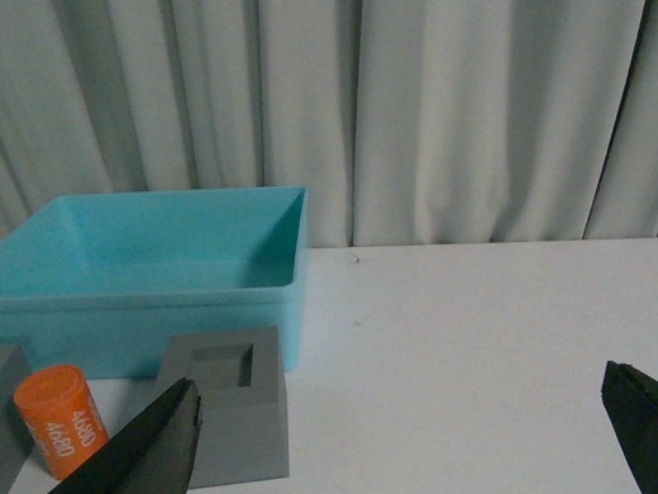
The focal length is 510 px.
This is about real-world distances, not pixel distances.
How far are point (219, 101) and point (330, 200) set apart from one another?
7.31 inches

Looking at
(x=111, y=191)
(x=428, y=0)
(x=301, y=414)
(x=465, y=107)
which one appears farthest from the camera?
(x=111, y=191)

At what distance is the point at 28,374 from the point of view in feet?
1.379

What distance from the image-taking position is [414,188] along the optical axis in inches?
25.92

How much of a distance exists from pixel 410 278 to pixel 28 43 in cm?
51.1

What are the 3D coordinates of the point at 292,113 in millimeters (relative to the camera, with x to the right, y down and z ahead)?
(-42, -157, 604)

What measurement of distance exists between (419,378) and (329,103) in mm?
335

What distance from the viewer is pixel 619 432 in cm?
9.4

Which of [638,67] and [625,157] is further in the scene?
[625,157]

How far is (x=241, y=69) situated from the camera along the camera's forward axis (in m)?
0.581

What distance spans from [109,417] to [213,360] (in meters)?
0.131

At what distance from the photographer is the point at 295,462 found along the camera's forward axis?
15.66 inches

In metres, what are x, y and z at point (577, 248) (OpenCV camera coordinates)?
(0.343, 0.003, 0.687)

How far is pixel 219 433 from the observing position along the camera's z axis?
35.2 centimetres

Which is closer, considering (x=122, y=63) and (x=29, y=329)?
(x=29, y=329)

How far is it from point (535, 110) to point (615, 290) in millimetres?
237

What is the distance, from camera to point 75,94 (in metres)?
0.602

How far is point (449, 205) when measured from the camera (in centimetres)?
69.2

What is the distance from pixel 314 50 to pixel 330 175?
15.2cm

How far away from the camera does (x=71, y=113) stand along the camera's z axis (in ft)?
2.007

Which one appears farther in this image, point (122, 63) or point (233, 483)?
point (122, 63)

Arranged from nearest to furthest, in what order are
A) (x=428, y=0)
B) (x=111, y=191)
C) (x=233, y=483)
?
1. (x=233, y=483)
2. (x=428, y=0)
3. (x=111, y=191)

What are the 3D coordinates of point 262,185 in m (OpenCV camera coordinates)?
(-0.087, -0.080, 0.666)
